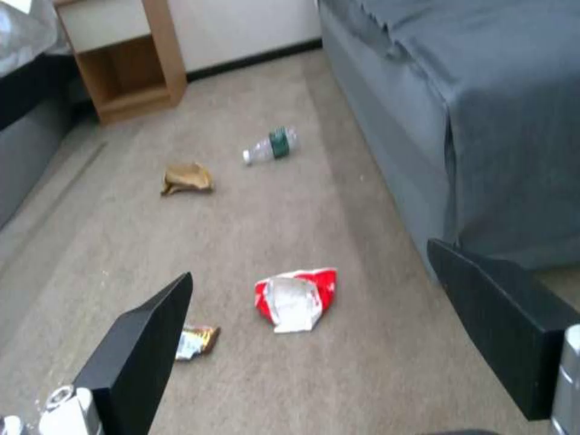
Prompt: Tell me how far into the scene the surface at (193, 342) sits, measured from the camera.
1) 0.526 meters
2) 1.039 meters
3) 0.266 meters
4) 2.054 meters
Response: 1) 0.526 meters

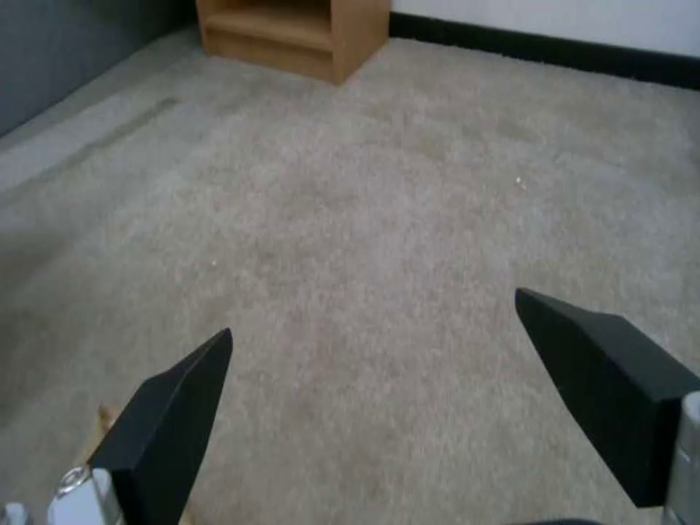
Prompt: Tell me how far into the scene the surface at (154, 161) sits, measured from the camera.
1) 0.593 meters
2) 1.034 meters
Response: 1) 0.593 meters

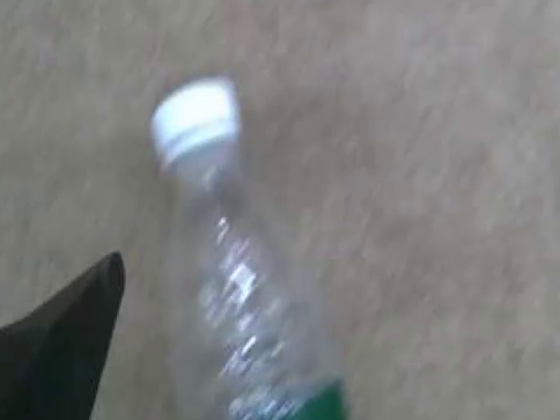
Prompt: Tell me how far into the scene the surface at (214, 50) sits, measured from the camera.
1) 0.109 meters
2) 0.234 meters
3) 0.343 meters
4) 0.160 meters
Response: 2) 0.234 meters

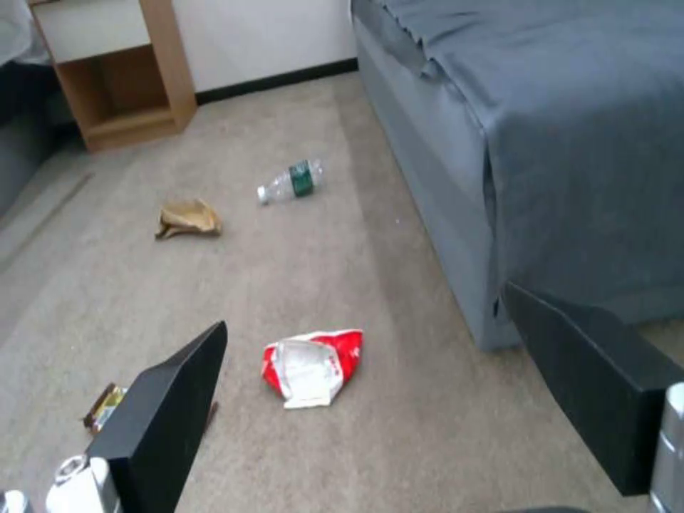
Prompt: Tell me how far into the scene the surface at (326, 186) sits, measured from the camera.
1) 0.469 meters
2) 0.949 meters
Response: 2) 0.949 meters

